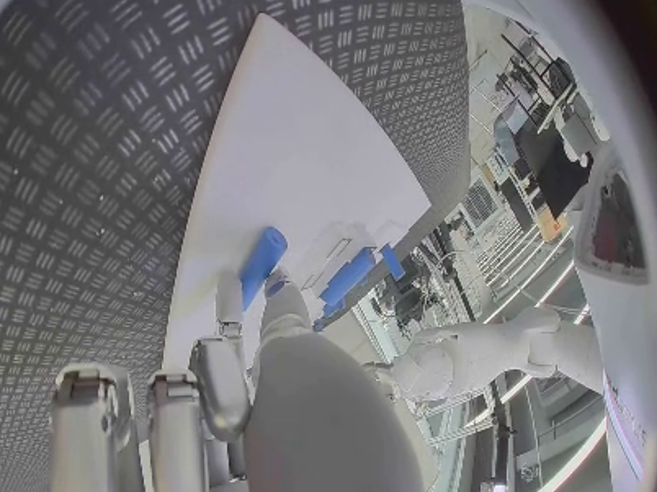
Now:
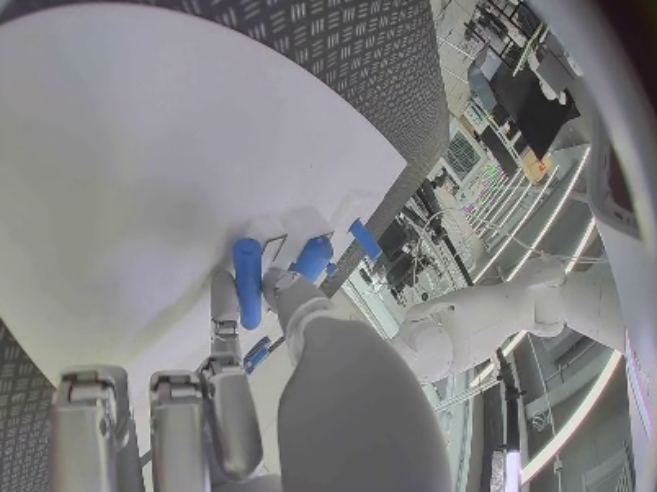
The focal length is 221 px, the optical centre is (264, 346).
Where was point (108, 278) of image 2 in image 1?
[255, 224]
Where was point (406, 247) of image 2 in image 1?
[416, 282]
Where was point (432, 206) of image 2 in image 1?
[446, 247]
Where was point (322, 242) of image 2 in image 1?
[368, 253]
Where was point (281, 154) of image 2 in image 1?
[362, 184]
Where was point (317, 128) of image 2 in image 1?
[384, 172]
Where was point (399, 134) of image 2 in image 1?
[429, 182]
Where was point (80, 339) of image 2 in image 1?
[213, 262]
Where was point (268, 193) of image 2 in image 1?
[347, 207]
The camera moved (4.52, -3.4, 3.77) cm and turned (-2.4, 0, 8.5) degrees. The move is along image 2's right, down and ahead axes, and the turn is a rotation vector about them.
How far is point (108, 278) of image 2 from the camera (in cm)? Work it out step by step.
Match in image 1: (255, 224)
Lens distortion: too large to triangulate
Depth by eye ≈ 6.8 cm
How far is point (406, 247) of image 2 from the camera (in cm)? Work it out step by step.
Match in image 1: (416, 282)
Lens distortion: too large to triangulate
Depth by eye ≈ 131.6 cm
